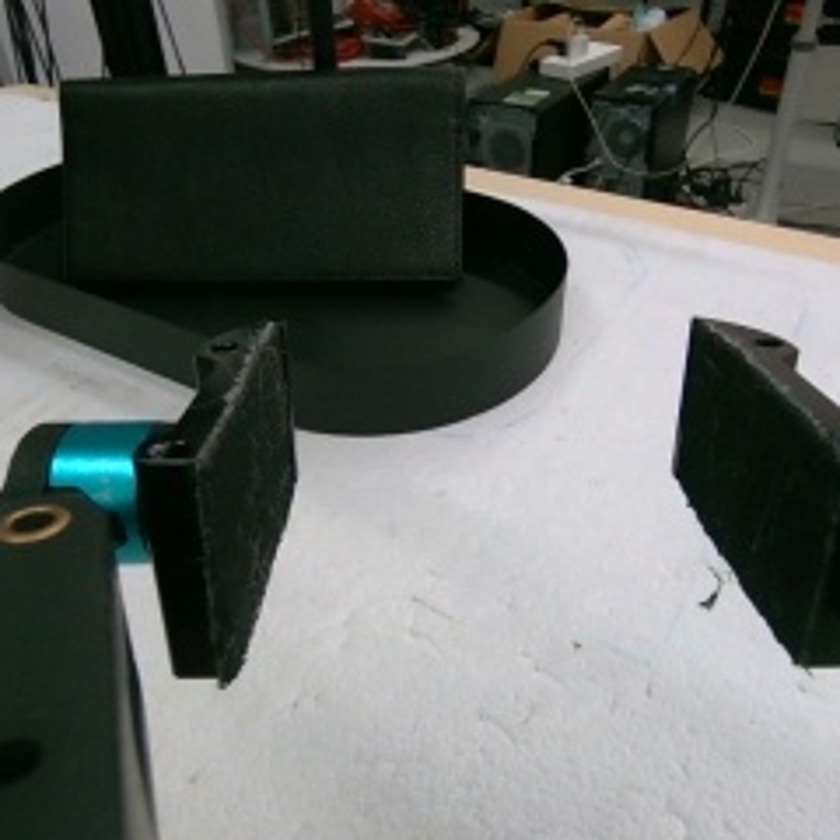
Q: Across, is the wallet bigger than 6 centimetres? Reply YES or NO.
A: YES
